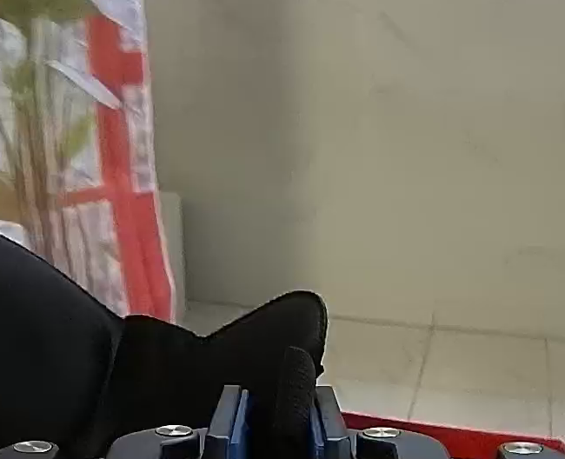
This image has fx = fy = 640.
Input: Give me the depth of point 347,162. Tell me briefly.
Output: Point 347,162 sits about 5.3 feet away.
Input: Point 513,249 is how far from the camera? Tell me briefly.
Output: That's 5.1 feet.
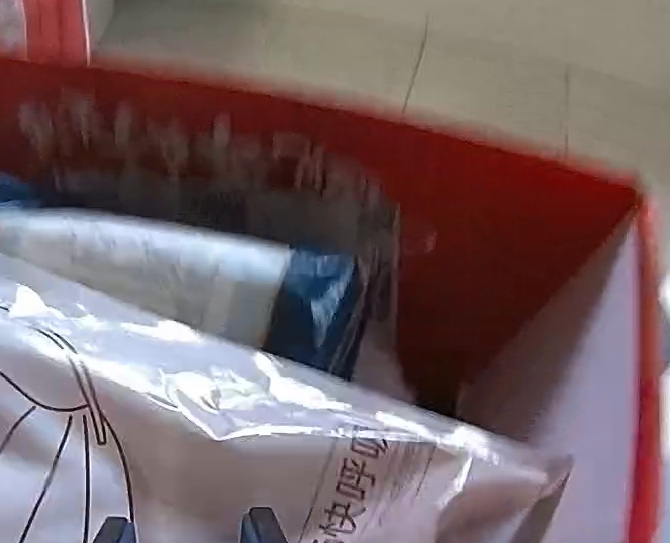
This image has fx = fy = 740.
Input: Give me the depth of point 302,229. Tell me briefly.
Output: Point 302,229 sits about 0.8 feet away.
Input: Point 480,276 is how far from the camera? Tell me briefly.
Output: That's 0.8 feet.
